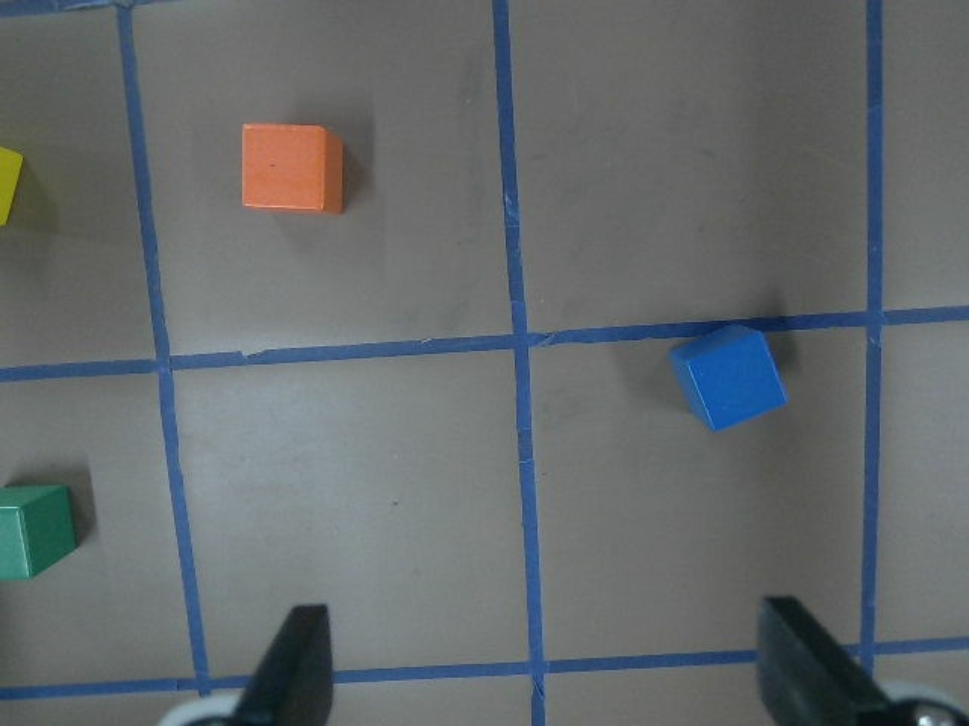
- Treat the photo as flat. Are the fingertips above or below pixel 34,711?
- Above
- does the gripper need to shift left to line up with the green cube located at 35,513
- Yes
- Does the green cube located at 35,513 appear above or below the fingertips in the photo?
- Above
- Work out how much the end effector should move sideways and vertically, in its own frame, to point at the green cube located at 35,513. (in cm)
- 31.0 centimeters left, 7.4 centimeters down
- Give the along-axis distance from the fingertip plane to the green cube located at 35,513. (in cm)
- 29.3 centimeters
